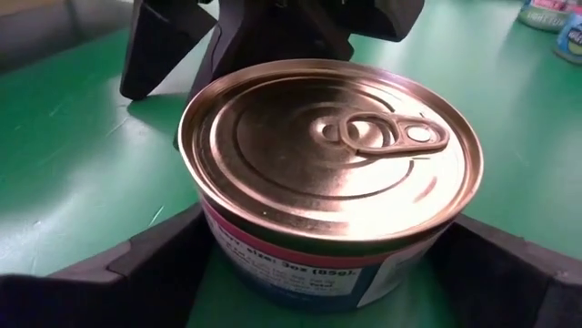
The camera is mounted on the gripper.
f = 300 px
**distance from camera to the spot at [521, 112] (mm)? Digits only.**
176

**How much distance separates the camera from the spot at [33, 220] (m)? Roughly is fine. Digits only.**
0.11

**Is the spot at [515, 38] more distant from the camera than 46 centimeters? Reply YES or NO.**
NO

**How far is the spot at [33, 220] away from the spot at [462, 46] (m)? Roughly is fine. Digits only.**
0.31

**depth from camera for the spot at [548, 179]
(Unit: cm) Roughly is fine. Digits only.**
13

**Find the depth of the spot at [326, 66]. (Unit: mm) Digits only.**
109

